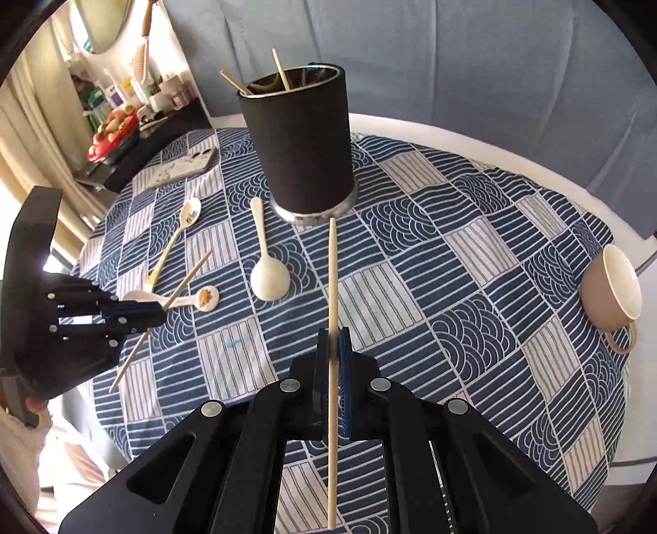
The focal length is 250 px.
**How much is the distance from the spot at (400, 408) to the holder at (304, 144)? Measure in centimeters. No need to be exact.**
roughly 22 cm

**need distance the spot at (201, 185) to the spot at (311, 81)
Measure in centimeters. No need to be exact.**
roughly 25 cm

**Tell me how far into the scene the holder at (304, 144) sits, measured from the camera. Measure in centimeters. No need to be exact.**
roughly 21 cm

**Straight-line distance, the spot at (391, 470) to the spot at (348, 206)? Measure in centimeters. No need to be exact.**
roughly 28 cm

